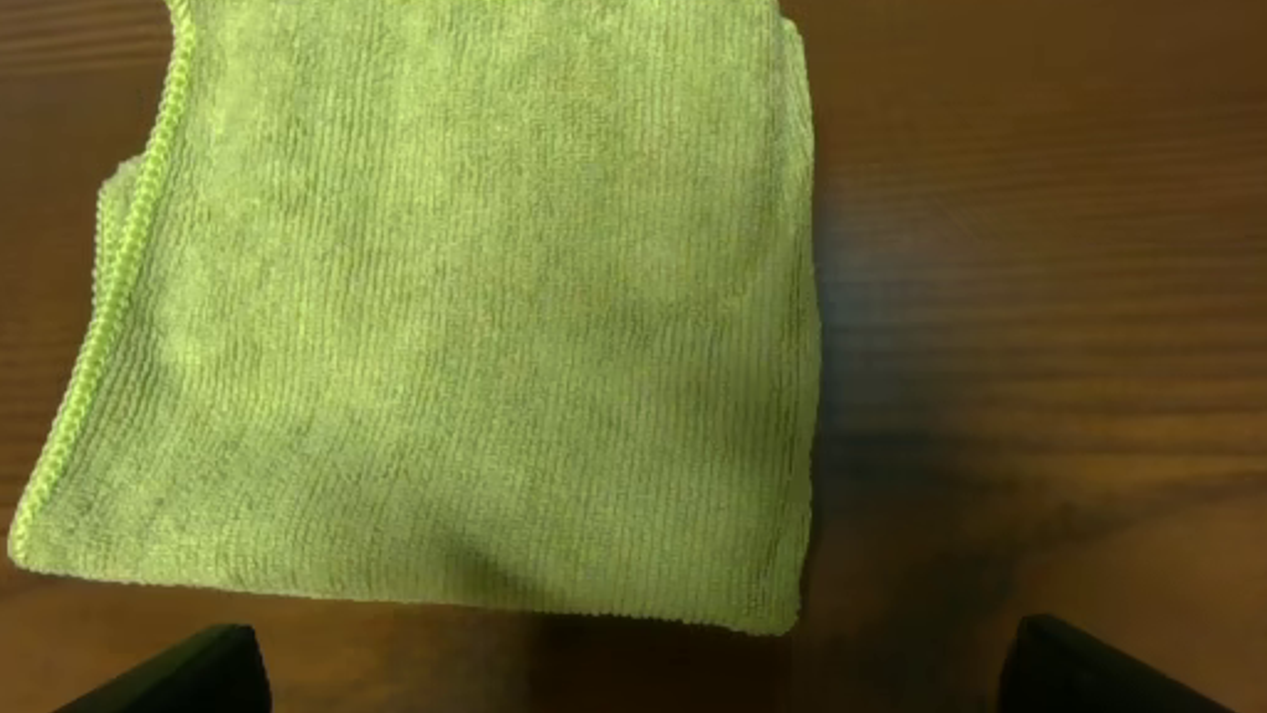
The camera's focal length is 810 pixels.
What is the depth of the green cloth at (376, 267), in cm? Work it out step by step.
Physical span: about 15.1 cm
Edge pixels: (99, 245), (812, 302)
Apparent span = sqrt((812 - 99)^2 + (302 - 245)^2) = 715 px
Distance = focal length * physical span / apparent span = 810 * 15.1 / 715 = 17.1 cm
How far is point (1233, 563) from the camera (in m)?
0.162
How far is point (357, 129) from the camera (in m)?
0.167
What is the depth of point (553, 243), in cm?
16.1
